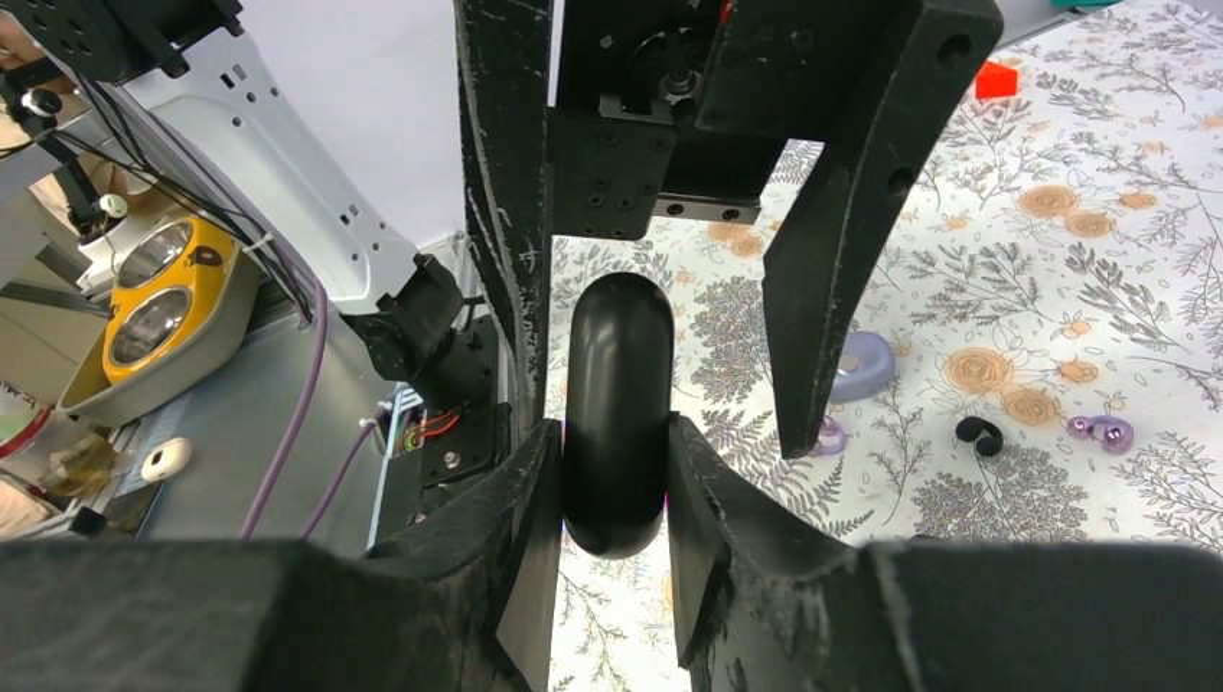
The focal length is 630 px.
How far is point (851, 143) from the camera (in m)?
0.157
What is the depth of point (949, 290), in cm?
47.0
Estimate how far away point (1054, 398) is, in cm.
38.5
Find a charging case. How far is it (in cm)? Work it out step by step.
Pixel: (617, 361)
Edges: (610, 558), (624, 273)
Size in pixels = √((624 - 610)² + (558 - 273)²) = 285 px
Actual size ≈ 6.4 cm
Depth = focal length · actual size / size in pixels = 630 · 6.4 / 285 = 14.1 cm
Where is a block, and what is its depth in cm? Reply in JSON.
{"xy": [995, 81], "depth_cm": 59.8}
